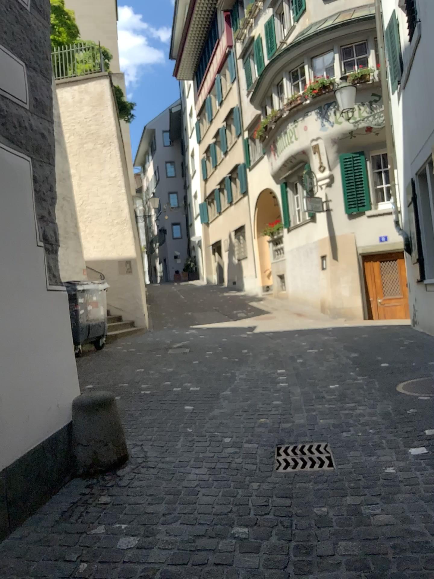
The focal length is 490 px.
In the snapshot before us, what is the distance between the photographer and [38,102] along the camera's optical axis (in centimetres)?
318

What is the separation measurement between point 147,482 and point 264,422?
1.29 meters

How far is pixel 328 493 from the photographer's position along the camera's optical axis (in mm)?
2662

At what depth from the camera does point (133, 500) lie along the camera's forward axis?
2.73m

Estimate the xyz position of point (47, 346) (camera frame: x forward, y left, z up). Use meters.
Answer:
(3.05, 1.07, -0.36)

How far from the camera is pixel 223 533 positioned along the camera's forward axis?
233cm

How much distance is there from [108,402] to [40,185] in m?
1.50

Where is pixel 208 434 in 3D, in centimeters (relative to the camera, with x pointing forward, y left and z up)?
(375, 8, -113)

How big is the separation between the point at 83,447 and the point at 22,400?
61cm

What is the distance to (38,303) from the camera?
9.77ft

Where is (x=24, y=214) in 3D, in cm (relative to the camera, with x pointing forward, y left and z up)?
(290, 115, 43)

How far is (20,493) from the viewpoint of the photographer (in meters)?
2.59

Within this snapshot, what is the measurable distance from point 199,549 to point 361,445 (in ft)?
5.08

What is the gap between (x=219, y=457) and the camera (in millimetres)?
3285

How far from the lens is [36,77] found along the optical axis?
3193 millimetres

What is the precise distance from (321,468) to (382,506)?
0.58 metres

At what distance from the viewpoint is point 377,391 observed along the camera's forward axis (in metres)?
4.59
